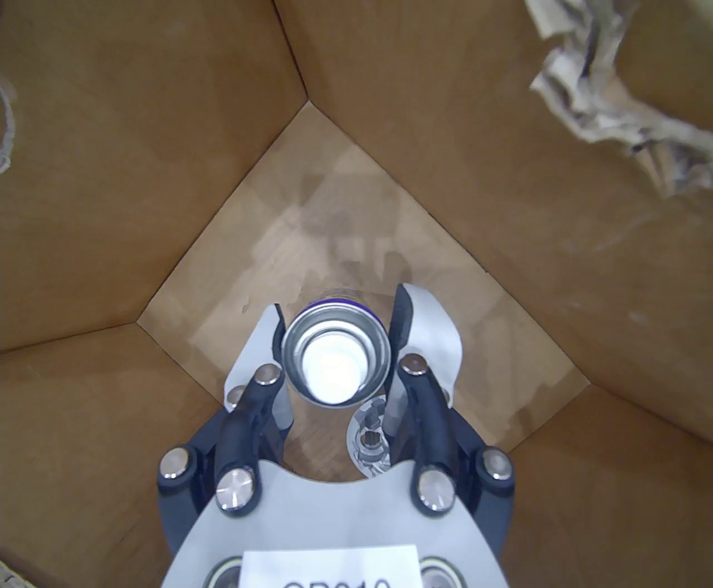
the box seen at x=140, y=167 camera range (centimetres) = 12.0
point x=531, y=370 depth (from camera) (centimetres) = 19.7
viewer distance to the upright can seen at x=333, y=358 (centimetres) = 8.7
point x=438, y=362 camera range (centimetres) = 9.2
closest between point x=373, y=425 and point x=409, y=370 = point x=409, y=370
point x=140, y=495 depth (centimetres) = 13.5
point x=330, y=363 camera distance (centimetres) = 8.7
